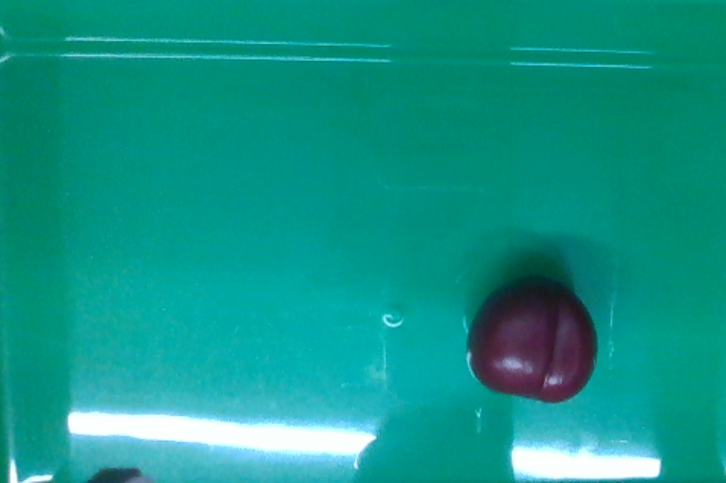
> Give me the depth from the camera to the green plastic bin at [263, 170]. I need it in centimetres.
40.5 cm.
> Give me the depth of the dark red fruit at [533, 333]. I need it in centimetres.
37.9 cm.
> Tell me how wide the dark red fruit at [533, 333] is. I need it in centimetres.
5.2 cm.
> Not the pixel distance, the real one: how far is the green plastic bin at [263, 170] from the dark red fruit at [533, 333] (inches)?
5.4 in.
